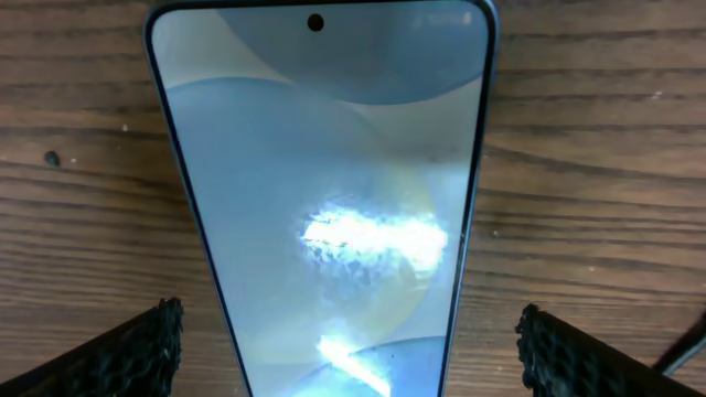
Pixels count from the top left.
Operator: how about the phone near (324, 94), up or down from the gripper axis in the gripper cam?
Robot: up
Operator: What's the left-right separation from the fingertips to the phone (mm)?
Robot: left 6 mm
